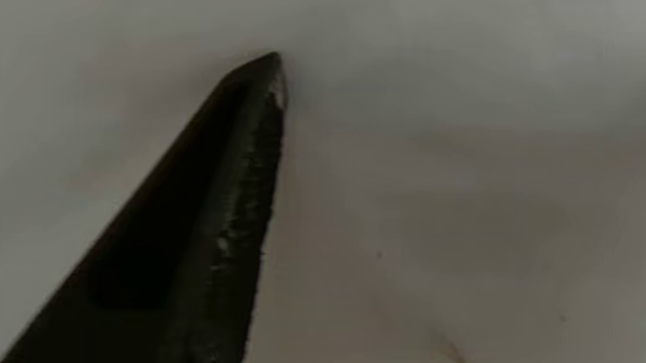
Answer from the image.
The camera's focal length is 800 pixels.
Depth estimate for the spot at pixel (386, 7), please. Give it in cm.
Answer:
Around 13.5 cm.
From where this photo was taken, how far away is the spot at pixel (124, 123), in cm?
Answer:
Roughly 14.8 cm from the viewpoint.
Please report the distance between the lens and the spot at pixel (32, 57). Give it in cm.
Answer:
Depth: 14.4 cm.
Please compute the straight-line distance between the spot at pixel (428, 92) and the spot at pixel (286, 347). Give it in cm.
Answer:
5.6 cm
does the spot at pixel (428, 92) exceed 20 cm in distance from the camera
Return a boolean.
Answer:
False
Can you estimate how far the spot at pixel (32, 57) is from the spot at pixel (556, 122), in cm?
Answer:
roughly 9.1 cm
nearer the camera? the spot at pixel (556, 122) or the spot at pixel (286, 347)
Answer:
The spot at pixel (556, 122) is closest.
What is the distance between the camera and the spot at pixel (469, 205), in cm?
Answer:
Approximately 14.3 cm.
